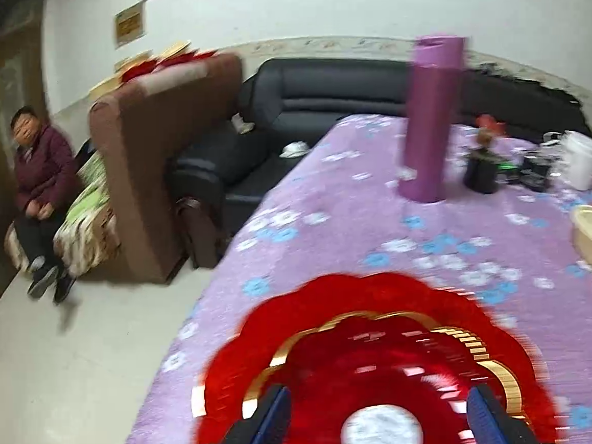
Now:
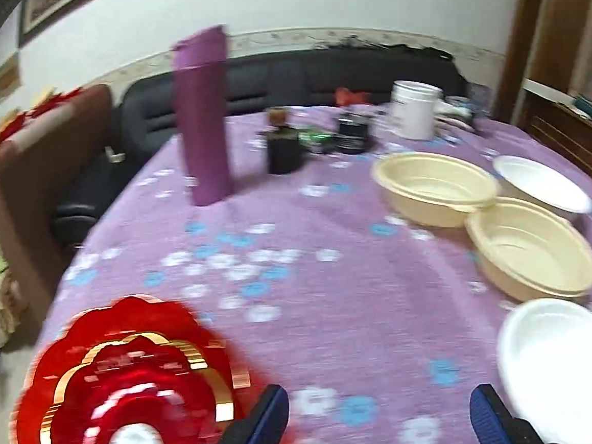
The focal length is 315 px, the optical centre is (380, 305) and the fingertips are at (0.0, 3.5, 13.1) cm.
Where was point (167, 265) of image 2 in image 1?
[390, 250]
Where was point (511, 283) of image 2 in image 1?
out of view
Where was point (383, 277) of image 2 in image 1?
[586, 312]
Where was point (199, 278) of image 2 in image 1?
[434, 272]
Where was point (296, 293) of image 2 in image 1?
[526, 310]
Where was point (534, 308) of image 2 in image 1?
out of view
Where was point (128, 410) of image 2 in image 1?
[375, 388]
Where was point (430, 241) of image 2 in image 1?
out of view
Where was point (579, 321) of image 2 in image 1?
out of view
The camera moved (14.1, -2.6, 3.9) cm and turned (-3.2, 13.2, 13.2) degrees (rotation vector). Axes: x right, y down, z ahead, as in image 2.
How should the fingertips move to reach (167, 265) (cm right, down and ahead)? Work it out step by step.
Match in image 1: (390, 250)
Lens distortion: too large to triangulate
Estimated depth ≈ 26.4 cm
Right of the camera ≈ -21.5 cm
Down from the camera ≈ -4.0 cm
Offset = (right, down, depth) − fingertips = (-21.5, -4.0, 26.4) − (0.0, 3.5, 13.1) = (-21.5, -7.5, 13.3) cm
Between the fingers? no
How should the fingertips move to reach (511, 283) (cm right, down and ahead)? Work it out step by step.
Match in image 1: out of view, so can't triangulate
Estimated depth ≈ 26.2 cm
Right of the camera ≈ 11.6 cm
Down from the camera ≈ -2.0 cm
Offset = (right, down, depth) − fingertips = (11.6, -2.0, 26.2) − (0.0, 3.5, 13.1) = (11.6, -5.5, 13.1) cm
Between the fingers? no
